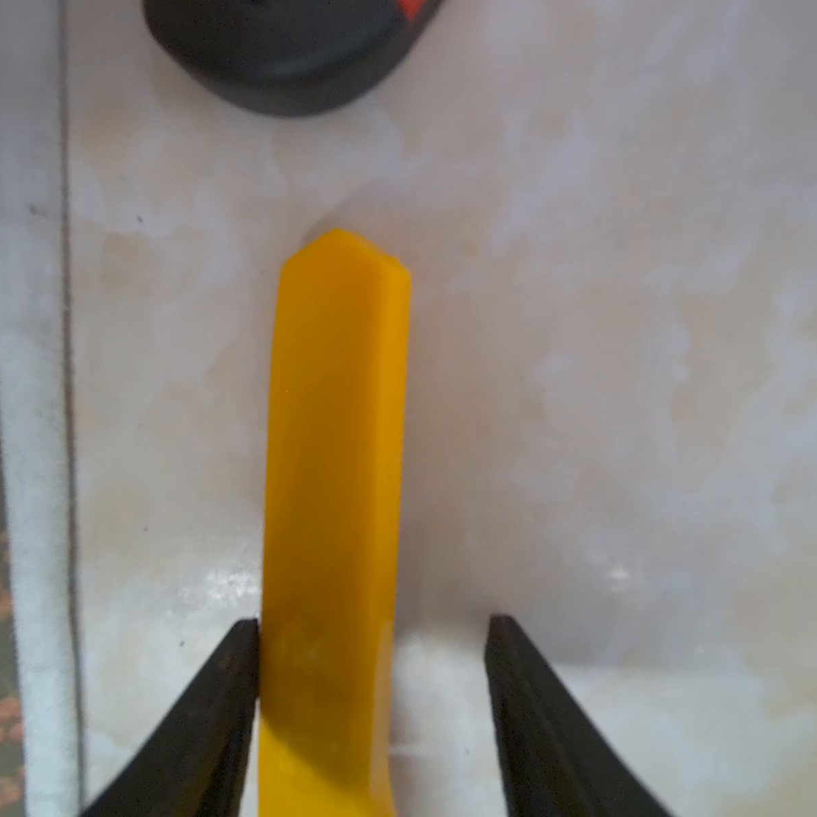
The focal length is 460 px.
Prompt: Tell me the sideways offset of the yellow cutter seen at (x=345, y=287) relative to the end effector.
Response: Left: 0.005 m

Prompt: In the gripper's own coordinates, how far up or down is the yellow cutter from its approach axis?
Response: Up: 0.068 m

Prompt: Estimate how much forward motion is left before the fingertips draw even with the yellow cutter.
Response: Roughly 0.013 m

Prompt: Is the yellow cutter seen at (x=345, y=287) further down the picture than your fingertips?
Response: No

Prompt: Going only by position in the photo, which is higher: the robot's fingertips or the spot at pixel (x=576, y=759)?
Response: The robot's fingertips

